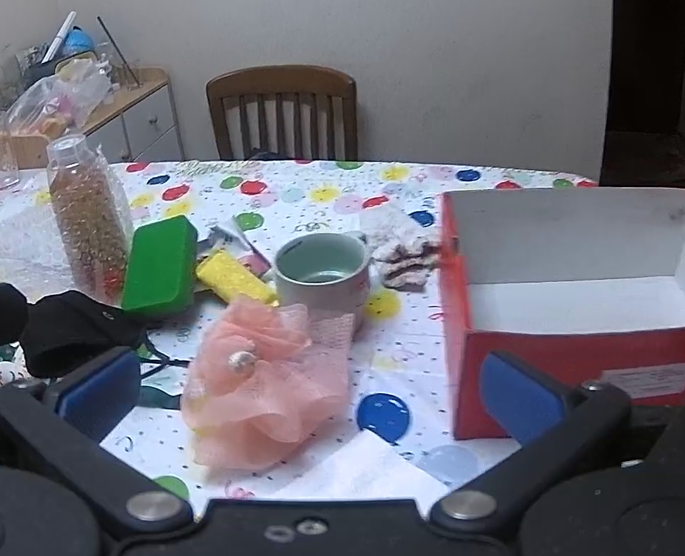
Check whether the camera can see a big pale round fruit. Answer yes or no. No.
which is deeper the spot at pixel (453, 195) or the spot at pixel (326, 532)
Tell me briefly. The spot at pixel (453, 195) is deeper.
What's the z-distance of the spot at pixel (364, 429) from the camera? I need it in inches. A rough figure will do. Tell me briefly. I'd say 16 inches.
